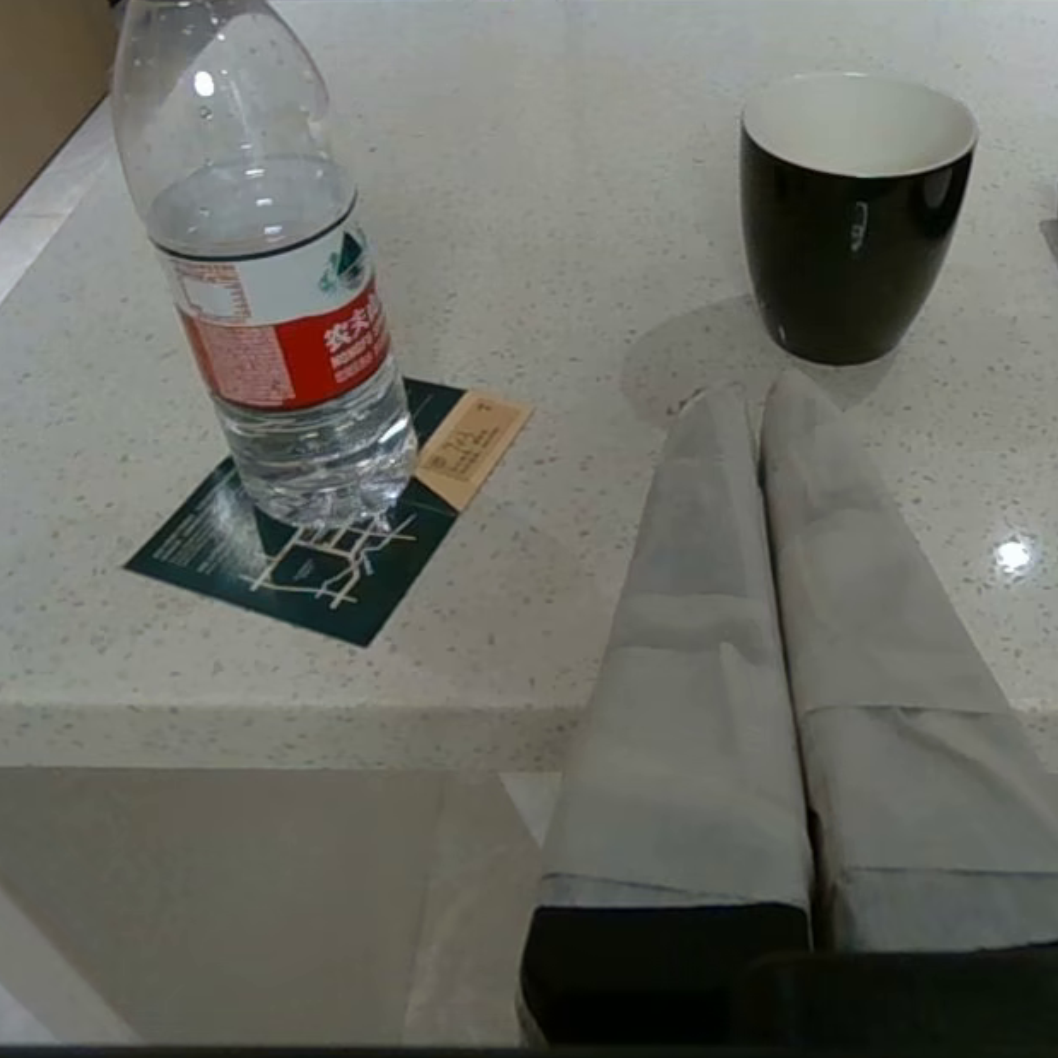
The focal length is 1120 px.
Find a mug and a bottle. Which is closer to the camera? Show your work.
Mug: at (860, 144), depth ≈ 47.9 cm
Bottle: at (236, 178), depth ≈ 31.1 cm
Depths: 31.1 < 47.9
Answer: bottle
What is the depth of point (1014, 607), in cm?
38.2
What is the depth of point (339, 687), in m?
0.358
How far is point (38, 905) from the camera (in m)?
0.462
